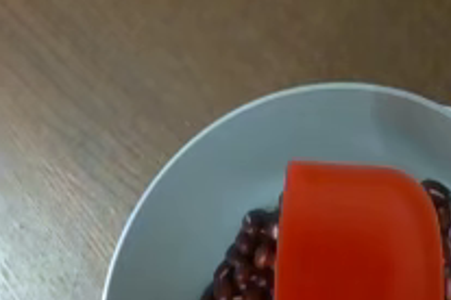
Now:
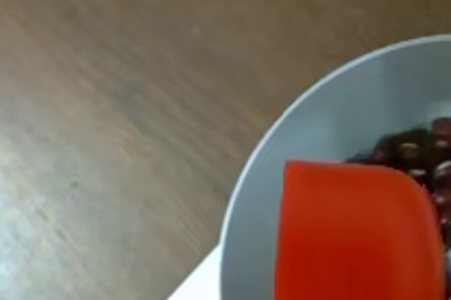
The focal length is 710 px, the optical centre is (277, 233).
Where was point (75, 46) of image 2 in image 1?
[37, 93]
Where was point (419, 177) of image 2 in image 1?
hidden
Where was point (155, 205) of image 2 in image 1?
[96, 249]
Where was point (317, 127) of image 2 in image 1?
[211, 170]
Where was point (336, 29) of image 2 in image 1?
[276, 85]
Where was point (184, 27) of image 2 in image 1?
[137, 78]
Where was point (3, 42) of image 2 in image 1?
out of view
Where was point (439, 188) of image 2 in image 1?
hidden
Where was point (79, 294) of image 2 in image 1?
out of view
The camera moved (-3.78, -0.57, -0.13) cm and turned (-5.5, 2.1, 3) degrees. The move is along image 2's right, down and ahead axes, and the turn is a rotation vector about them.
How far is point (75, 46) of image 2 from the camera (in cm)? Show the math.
Same point in image 1: (37, 93)
Lens distortion: small
Without the rotation = (37, 93) rotated by (5.5, -2.1, -3) degrees = (-8, 32)
Shift in x = -8 - 75 = -83 px
Pixels from centre = -8 - 277 = -285 px
Depth = (focal length × move right - pixels from centre × move ahead) / shift = (710 × (-3.78) - (-285) × (-0.13)) / (-83) = (-2683.8 - 37.05) / (-83) = -2720.85 / (-83) = 32.8 cm
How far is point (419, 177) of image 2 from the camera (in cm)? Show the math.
Same point in image 1: hidden, so can't triangulate
Depth by eye ≈ 20.9 cm
